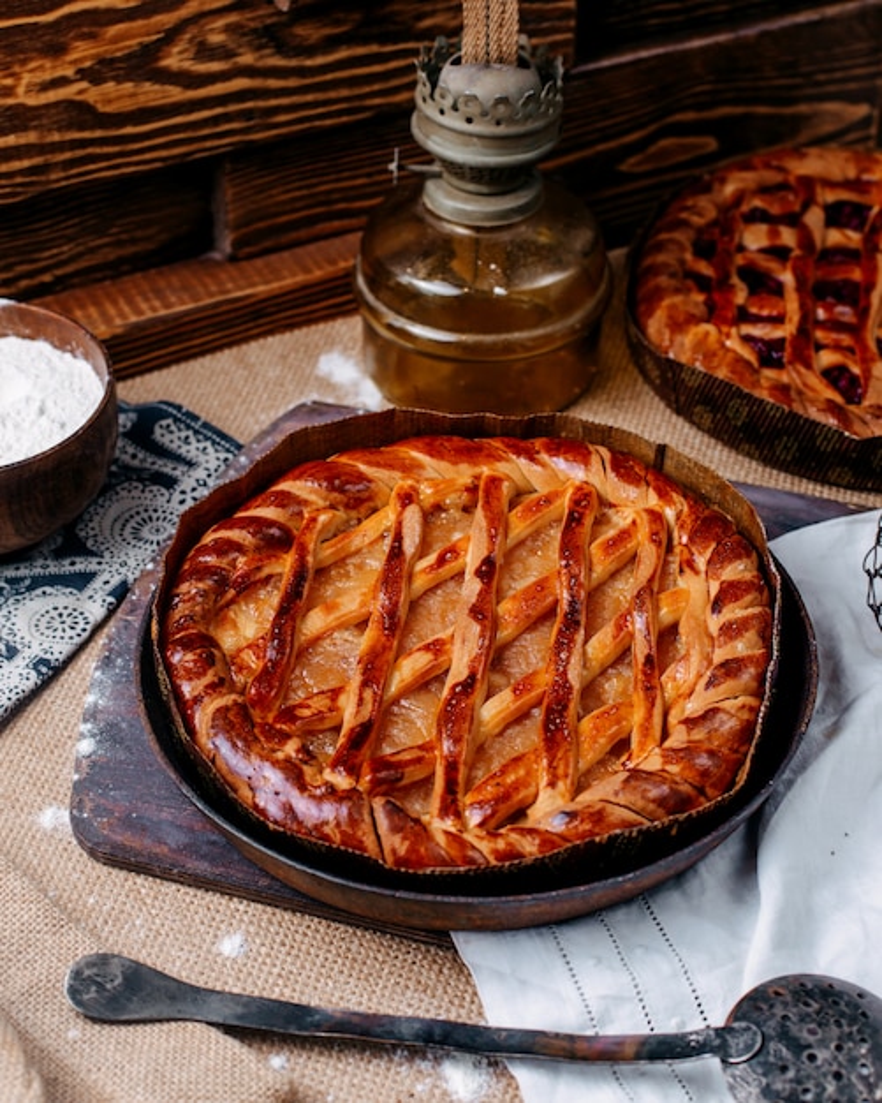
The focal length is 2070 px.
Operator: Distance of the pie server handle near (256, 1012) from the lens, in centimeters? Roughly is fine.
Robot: 74
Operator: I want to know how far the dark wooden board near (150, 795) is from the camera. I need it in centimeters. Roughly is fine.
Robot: 81
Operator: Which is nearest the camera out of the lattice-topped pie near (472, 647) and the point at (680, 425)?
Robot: lattice-topped pie near (472, 647)
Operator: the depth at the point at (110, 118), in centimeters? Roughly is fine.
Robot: 102
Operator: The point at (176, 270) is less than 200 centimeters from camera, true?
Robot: Yes.
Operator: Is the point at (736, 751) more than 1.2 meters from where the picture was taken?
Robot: No.
